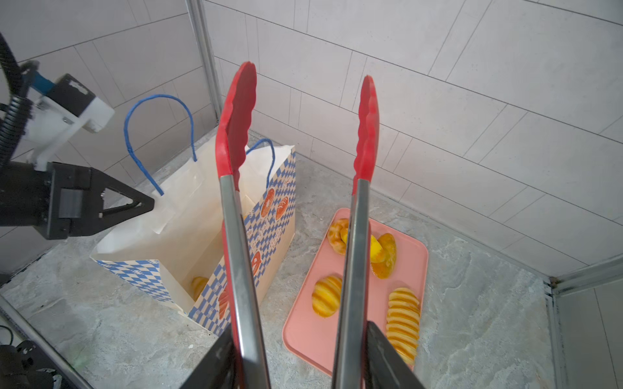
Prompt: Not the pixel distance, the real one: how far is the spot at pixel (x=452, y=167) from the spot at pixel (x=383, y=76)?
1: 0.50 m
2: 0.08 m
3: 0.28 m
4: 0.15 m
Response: 3

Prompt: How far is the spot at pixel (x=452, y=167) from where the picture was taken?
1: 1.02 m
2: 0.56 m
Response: 2

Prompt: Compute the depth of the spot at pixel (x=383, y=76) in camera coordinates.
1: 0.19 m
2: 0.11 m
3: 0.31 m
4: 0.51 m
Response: 4

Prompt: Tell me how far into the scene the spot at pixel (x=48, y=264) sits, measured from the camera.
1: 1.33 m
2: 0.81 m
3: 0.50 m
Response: 3

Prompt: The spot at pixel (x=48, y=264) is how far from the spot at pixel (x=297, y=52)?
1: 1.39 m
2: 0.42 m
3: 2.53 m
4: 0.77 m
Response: 4

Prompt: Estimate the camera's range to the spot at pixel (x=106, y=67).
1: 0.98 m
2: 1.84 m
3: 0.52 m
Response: 3

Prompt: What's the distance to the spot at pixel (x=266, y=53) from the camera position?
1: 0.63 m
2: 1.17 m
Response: 1

